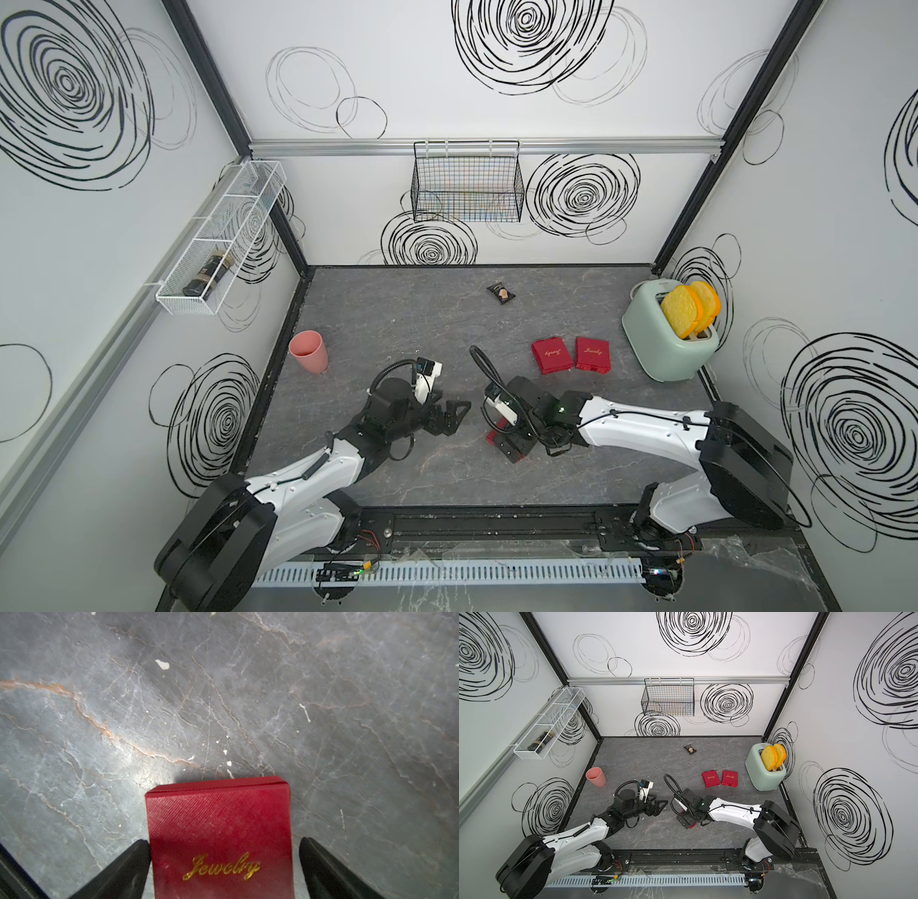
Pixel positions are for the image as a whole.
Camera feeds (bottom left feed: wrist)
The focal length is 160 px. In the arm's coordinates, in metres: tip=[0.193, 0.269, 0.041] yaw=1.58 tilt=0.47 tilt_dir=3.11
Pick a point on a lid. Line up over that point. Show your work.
Lid: at (217, 811)
Where the gripper would land: (225, 846)
Gap right in the image ≈ -0.005 m
Gap up in the image ≈ 0.020 m
Image right, in the arm's axes = (cos(yaw), sin(yaw)) = (cos(1.58), sin(1.58)) = (-0.009, 1.000)
Image up, in the arm's axes = (-sin(yaw), cos(yaw)) = (-1.000, -0.009)
Move = gap right · image right + gap up · image up = -0.005 · (-0.009, 1.000) + 0.020 · (-1.000, -0.009) = (-0.020, -0.005) m
Target = tip + move = (0.193, 0.269) + (-0.020, -0.005) = (0.173, 0.264) m
Distance to move = √((-0.020)² + (-0.005)²) = 0.021 m
Lined up before the move (within 0.02 m)? 0.021 ≥ 0.02, so no
